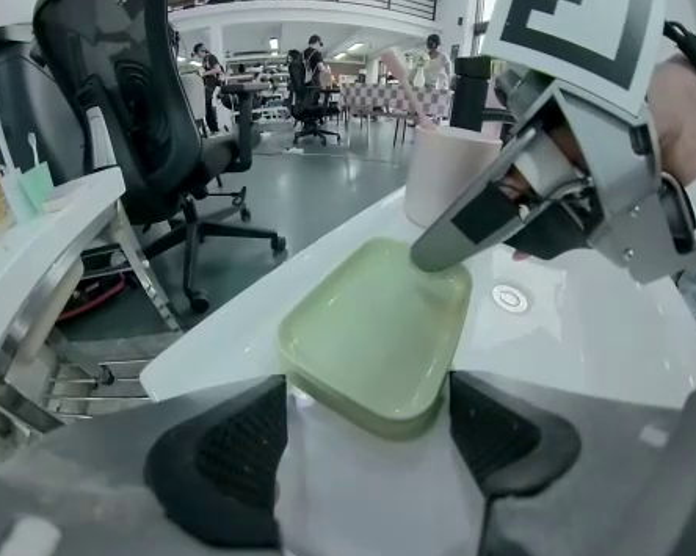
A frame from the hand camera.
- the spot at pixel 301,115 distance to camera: 97 inches
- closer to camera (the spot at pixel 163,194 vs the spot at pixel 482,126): The spot at pixel 482,126
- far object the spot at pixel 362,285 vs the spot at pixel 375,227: The spot at pixel 375,227
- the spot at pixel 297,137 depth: 105 inches
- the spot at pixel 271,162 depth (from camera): 79 inches
